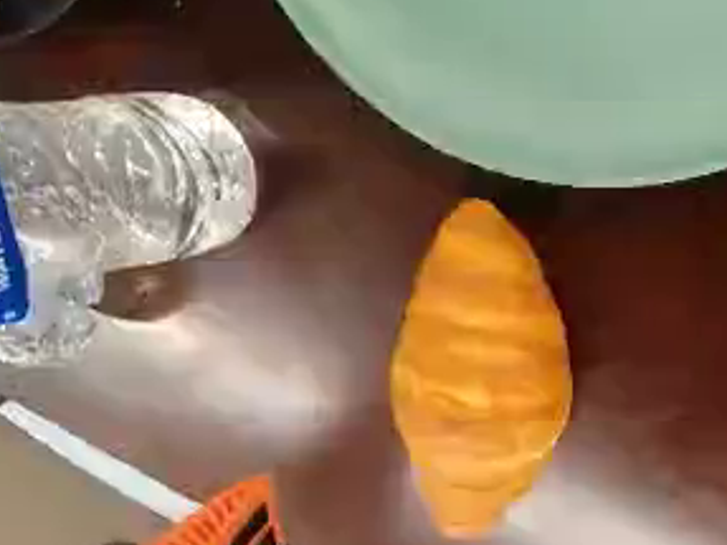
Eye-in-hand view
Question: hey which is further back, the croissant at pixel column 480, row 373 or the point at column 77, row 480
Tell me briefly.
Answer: The point at column 77, row 480, I'd say.

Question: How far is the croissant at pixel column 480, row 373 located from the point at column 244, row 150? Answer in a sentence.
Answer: It's about 5.5 in.

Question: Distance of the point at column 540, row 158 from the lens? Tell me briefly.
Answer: 7.6 in.

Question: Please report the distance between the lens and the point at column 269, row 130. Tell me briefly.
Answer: About 10.6 in from the camera.

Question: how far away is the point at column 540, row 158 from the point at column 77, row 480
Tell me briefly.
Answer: About 25.1 in.

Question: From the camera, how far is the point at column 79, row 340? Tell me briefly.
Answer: Looks like 13.4 in.

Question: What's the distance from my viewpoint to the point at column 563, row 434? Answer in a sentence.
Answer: The camera is 9.1 in from the point at column 563, row 434.

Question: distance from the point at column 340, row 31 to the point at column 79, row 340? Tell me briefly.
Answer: Best guess: 8.3 in.

